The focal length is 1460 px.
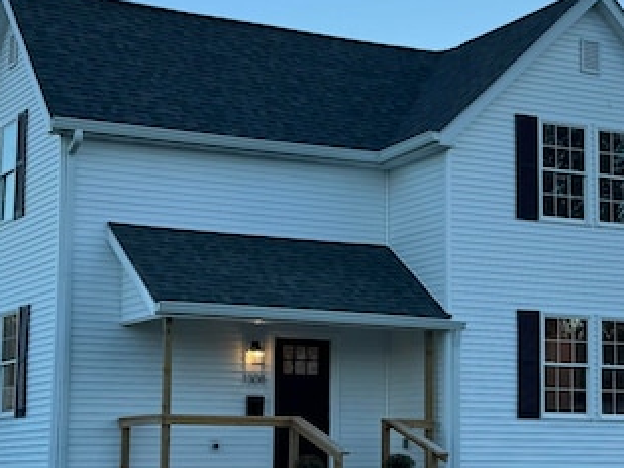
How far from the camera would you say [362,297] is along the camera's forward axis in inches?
747

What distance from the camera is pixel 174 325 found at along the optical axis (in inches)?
752

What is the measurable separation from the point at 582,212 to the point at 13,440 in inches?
330

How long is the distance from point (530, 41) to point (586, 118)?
54.1 inches

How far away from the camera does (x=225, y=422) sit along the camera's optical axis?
58.3ft

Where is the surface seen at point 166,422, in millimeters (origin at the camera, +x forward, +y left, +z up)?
(17501, 1720, -2242)

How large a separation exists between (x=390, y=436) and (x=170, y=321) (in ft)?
13.2

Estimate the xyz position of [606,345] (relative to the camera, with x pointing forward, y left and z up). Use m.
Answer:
(20.41, -4.16, -1.58)

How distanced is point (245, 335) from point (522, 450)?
4.02m

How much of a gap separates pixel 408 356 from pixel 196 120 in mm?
4346

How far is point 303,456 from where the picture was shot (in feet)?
59.9

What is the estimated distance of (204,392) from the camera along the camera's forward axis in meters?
19.1

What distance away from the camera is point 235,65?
71.5 ft

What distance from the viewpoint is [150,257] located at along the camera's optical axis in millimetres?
18318

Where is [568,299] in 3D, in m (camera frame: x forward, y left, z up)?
(20.11, -3.56, -0.91)

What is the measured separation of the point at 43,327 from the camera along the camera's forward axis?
61.9 feet

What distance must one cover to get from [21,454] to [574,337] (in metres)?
7.61

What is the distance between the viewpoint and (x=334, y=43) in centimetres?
2363
